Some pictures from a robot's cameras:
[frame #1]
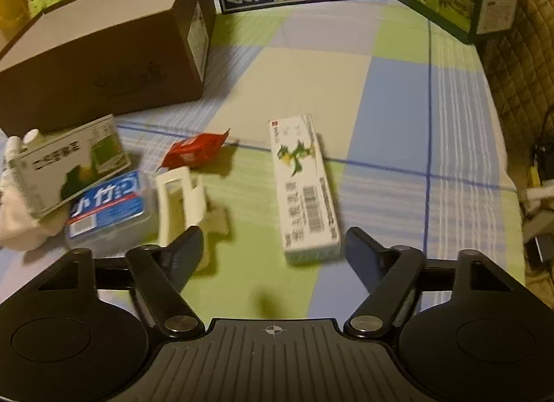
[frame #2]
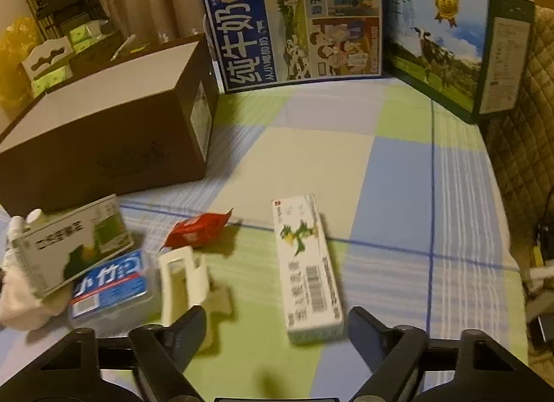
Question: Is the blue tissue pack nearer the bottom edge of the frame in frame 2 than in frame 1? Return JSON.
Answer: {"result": "yes"}

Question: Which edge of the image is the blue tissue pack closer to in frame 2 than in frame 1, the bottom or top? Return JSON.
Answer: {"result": "bottom"}

